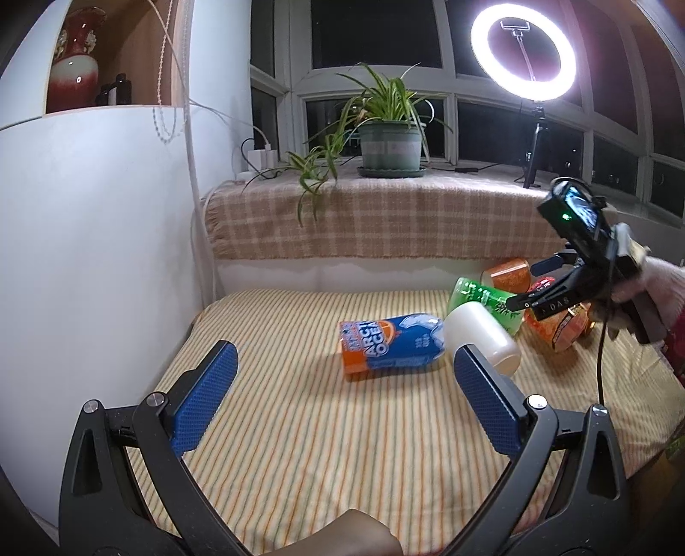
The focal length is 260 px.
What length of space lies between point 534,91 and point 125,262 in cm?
82.7

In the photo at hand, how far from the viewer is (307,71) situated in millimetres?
901

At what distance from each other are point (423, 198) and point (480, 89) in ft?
3.146

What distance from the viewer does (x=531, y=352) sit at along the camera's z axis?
301 millimetres

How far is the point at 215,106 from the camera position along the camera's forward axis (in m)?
0.455

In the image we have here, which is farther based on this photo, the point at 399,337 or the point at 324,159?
the point at 324,159

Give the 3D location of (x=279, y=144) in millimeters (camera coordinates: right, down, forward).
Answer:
(-278, -552, 1027)

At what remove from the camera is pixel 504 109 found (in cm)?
90.5

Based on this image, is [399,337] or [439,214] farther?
[439,214]

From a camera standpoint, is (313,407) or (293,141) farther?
(293,141)

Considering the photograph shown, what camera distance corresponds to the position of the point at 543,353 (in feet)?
0.954

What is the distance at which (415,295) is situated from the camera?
0.469 m

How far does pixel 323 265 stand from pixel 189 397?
0.429 m

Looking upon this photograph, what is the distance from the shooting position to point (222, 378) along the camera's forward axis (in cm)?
9.2

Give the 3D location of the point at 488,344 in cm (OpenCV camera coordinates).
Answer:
(15.5, 7.9, 24.6)

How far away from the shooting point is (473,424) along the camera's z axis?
223 mm

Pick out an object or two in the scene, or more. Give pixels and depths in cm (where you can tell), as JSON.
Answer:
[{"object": "red-orange cup", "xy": [556, 329], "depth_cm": 27.0}, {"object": "white wall", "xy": [86, 256]}, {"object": "white cup", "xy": [481, 337], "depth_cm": 25.8}, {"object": "green tea cup", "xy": [488, 301]}, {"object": "checked cloth", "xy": [377, 223], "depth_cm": 44.3}, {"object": "orange patterned cup", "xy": [507, 276], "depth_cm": 40.4}]

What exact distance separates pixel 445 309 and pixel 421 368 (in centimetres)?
14.6
